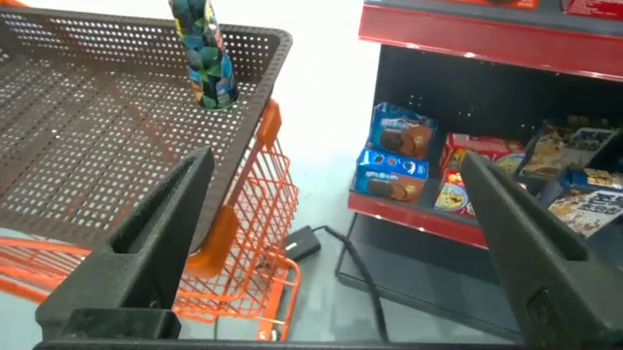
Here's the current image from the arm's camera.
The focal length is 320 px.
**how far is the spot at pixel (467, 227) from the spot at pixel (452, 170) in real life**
11.7 centimeters

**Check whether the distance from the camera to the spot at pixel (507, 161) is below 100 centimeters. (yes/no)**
yes

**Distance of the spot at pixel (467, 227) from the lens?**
62.9 centimeters

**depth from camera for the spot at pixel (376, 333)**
100.8 centimeters

